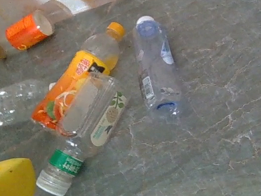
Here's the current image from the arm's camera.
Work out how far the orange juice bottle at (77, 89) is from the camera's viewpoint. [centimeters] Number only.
38.4

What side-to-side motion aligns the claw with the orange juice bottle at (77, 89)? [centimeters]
left by 12.7

